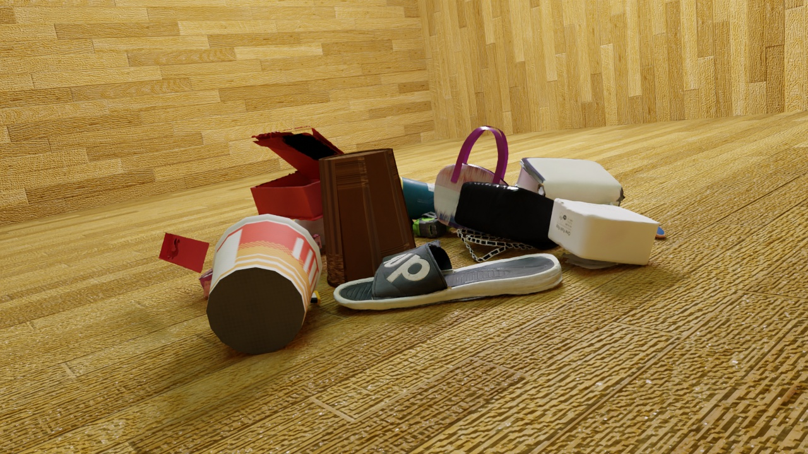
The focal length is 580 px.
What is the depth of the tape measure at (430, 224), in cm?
99.8
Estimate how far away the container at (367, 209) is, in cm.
78.7
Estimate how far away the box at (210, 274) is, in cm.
88.5
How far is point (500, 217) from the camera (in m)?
0.778
